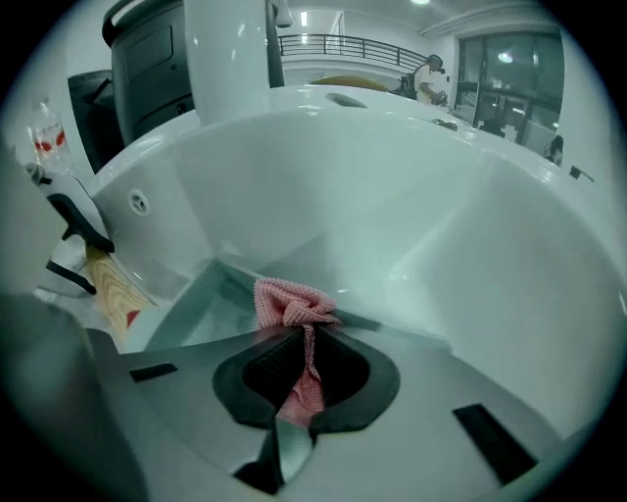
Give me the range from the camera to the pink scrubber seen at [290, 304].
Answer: It's roughly 0.105 metres from the lens.
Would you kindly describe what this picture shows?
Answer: A wide-angle view shows a gripper holding a pink textured cloth inside a white basin, with a clear bottle to the left and a person, a railing and large windows in the background.
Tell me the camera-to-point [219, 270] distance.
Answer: Approximately 0.113 metres.
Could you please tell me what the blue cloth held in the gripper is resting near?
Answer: The cloth held in the gripper is actually pink, not blue, and it is inside a white basin.
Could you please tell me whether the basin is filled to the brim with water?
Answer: No, the basin is not filled to the brim with water.
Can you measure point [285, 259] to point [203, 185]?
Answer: About 0.079 metres.
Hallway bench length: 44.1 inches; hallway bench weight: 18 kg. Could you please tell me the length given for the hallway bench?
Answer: The length given for the hallway bench is 44.1 inches.
